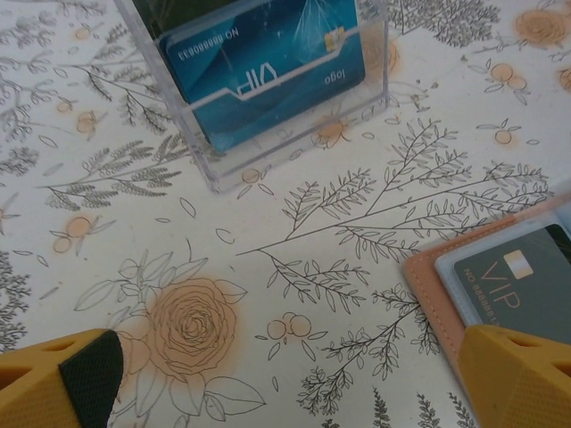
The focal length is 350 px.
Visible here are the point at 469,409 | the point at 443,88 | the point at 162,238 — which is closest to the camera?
the point at 469,409

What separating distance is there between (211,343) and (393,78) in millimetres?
169

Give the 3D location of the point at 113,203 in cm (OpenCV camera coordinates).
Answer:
(-8.6, -0.5, 17.9)

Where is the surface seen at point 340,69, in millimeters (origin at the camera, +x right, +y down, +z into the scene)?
(30, -73, 177)

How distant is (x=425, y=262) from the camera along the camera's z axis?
0.523ft

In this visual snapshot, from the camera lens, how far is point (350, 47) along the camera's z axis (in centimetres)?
17.2

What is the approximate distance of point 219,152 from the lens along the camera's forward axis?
6.91 inches

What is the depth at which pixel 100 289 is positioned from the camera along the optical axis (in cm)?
16.4

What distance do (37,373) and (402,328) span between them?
13.2 centimetres

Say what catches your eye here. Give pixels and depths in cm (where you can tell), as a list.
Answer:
- blue card (268, 62): 16.0 cm
- clear stand (268, 134)

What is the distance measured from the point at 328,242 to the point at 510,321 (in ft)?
0.27

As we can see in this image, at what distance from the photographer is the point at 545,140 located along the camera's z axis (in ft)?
0.59

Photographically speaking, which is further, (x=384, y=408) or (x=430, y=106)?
(x=430, y=106)

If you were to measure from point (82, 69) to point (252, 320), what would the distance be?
18.0cm

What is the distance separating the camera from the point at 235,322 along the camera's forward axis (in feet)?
0.51

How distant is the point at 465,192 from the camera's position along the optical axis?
17.2 cm

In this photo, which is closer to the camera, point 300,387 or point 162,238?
point 300,387

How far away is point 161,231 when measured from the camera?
173 millimetres
